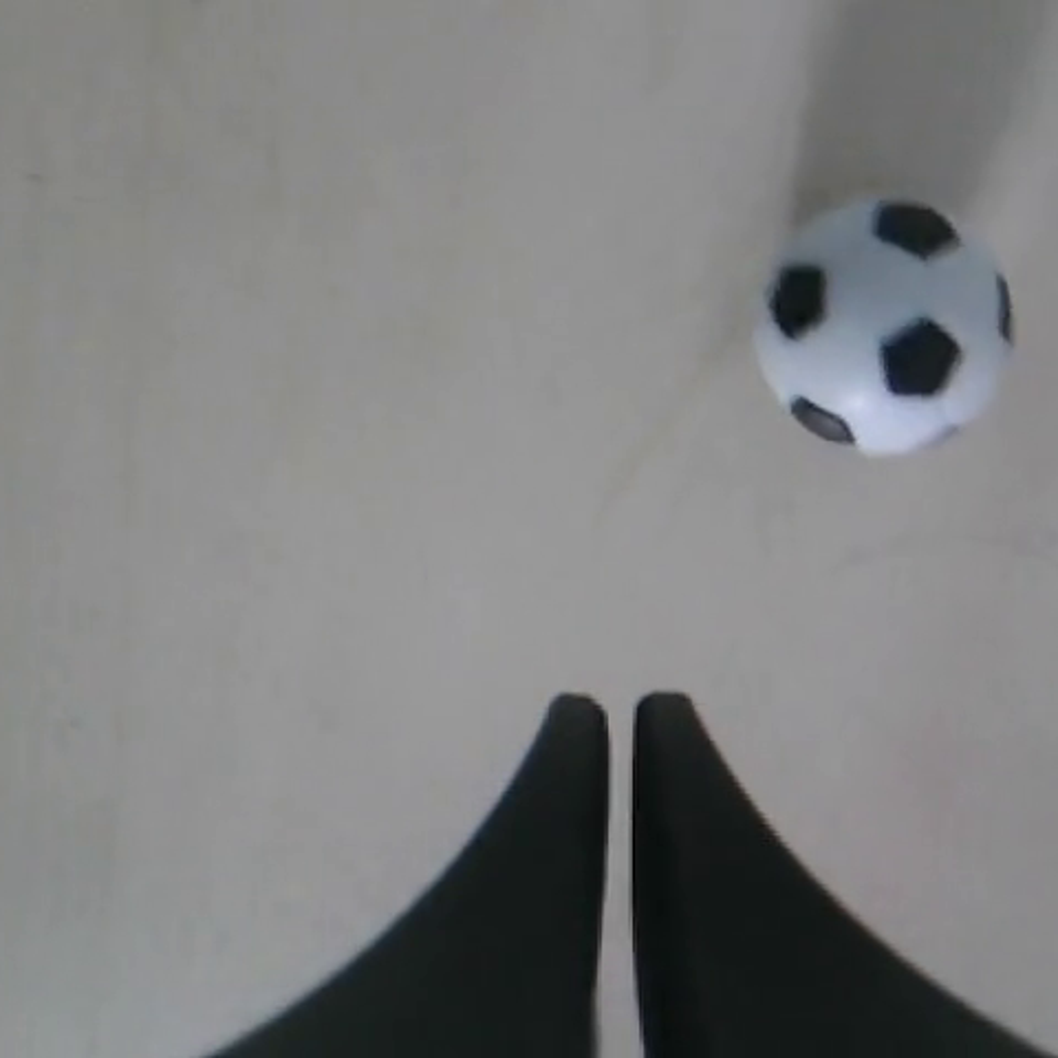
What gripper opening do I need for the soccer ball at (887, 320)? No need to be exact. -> It measures about 3 centimetres.
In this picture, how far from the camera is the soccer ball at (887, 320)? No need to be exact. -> Roughly 14 centimetres.
